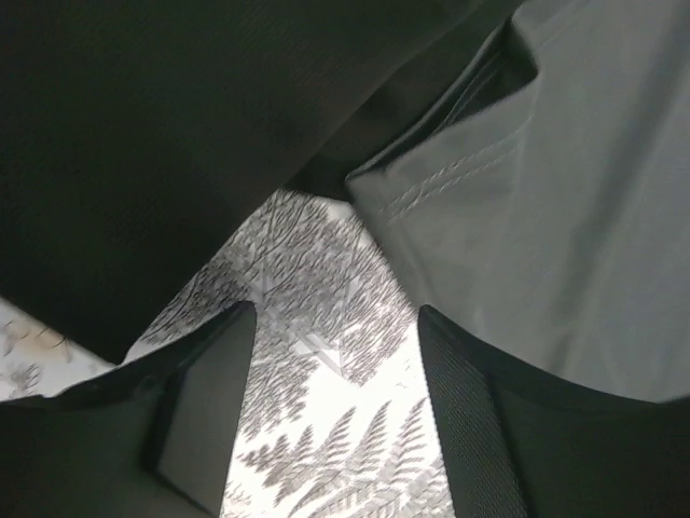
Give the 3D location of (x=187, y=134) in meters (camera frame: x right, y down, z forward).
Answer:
(-0.031, -0.027, 0.087)

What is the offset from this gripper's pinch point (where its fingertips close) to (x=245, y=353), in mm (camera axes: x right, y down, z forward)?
(-29, 12, -7)

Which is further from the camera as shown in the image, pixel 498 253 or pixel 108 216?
pixel 498 253

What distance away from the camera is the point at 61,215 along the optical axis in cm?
8.2

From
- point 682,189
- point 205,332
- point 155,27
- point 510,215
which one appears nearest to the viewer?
point 155,27

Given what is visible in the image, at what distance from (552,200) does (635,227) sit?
0.203ft

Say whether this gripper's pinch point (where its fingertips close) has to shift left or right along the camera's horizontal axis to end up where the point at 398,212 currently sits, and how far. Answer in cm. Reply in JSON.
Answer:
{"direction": "right", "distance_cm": 2.3}

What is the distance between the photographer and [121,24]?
0.08m

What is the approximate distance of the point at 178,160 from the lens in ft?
0.29

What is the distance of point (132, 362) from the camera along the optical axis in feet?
0.30

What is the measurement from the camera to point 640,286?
23.0 centimetres

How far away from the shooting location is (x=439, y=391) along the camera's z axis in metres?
0.12

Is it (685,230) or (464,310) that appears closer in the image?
(464,310)

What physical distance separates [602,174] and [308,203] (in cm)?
13.7

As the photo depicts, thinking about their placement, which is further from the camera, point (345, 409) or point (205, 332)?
point (345, 409)

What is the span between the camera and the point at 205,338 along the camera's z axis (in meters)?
0.11

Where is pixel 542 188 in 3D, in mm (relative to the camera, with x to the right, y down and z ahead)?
(88, -32, 179)

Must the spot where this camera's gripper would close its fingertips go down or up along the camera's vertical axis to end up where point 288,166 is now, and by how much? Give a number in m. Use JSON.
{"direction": "up", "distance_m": 0.041}

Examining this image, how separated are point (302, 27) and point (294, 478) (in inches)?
7.19

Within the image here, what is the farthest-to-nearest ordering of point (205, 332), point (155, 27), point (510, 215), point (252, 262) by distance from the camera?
point (510, 215) > point (252, 262) > point (205, 332) > point (155, 27)

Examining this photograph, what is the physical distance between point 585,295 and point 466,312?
0.07 m

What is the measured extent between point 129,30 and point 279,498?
0.19 meters

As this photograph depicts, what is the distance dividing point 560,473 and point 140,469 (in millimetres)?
64

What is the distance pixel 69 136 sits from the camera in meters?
0.08

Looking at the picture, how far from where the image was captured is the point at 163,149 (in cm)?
8.6

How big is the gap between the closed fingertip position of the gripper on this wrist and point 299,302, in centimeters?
1.6

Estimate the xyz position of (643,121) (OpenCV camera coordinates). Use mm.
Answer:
(135, -62, 184)
